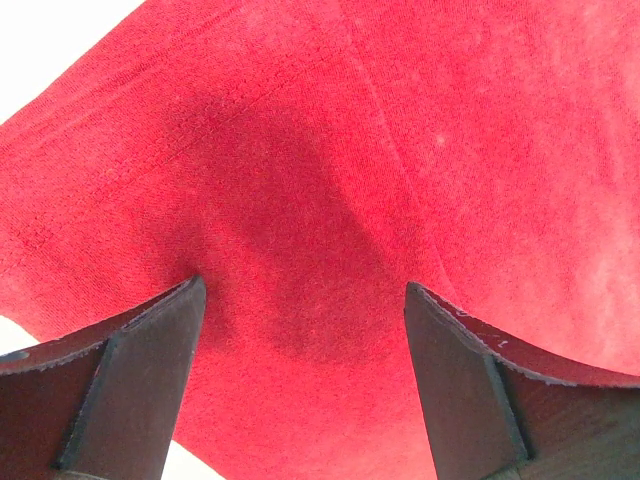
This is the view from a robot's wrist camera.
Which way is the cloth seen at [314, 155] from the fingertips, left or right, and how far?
0.4 cm to the right.
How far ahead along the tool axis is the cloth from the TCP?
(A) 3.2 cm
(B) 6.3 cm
(A) 3.2 cm
